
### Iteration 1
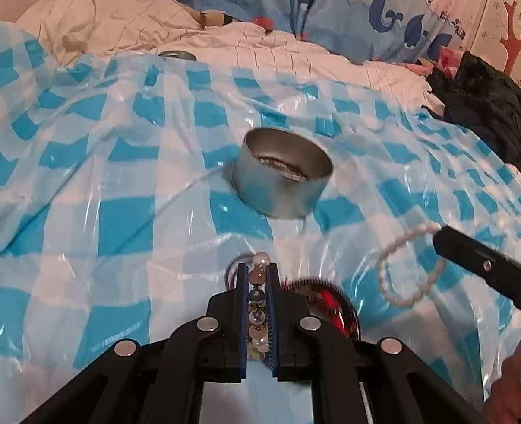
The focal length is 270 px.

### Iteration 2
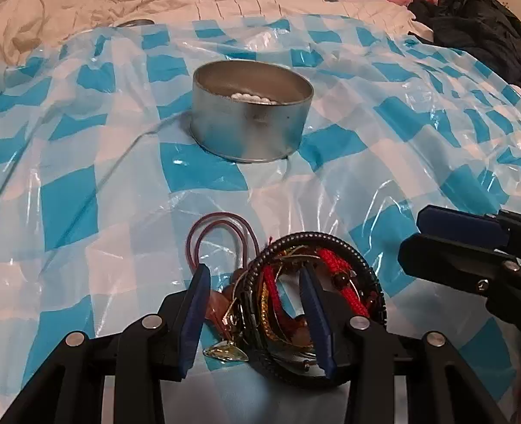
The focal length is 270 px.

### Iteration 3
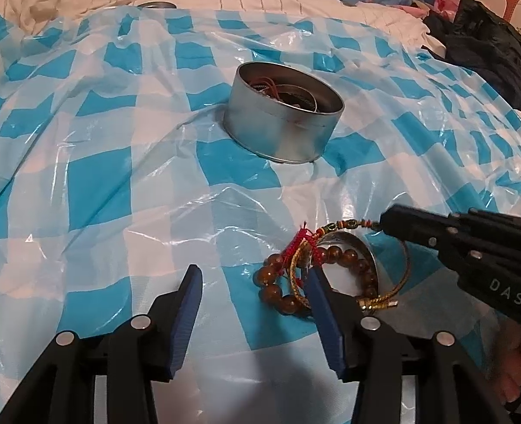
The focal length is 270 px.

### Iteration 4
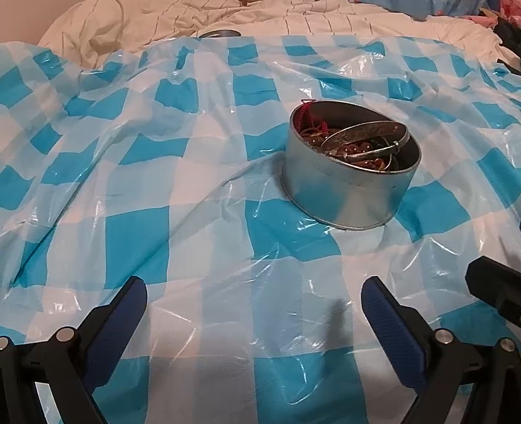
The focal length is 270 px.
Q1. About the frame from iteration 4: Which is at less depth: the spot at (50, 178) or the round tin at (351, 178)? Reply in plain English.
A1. Going with the round tin at (351, 178).

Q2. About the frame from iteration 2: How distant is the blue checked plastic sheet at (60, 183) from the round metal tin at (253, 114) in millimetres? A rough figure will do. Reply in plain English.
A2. My estimate is 153 millimetres.

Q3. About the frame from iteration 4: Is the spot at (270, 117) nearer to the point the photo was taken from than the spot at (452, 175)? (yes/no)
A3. No

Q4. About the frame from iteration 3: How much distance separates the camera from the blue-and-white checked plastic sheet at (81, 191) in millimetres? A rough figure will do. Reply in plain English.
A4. The depth is 160 millimetres.

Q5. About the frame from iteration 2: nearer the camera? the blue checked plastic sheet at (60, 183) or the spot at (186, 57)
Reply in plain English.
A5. Looks like the blue checked plastic sheet at (60, 183).

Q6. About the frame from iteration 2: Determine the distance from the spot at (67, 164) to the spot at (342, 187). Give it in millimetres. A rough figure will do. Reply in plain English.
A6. Best guess: 212 millimetres.

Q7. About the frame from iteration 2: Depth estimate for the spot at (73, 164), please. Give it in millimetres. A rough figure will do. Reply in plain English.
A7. It's roughly 165 millimetres from the lens.

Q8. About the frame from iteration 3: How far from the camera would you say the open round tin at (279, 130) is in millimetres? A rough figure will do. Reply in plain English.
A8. It's roughly 191 millimetres from the lens.

